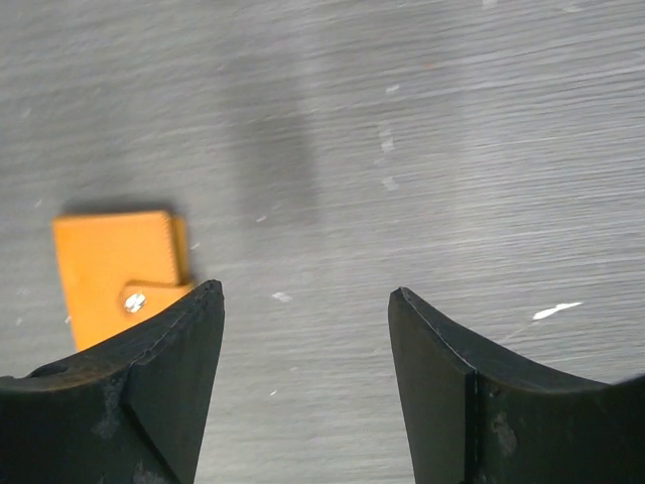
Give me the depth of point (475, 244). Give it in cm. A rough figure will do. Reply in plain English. The range from the camera to point (475, 244) is 26 centimetres.
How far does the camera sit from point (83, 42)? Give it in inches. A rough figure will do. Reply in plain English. In this image, the depth of point (83, 42) is roughly 9 inches.
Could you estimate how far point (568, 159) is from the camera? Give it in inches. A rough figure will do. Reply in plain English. The depth of point (568, 159) is 10 inches.
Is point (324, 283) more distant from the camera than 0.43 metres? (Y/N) N.
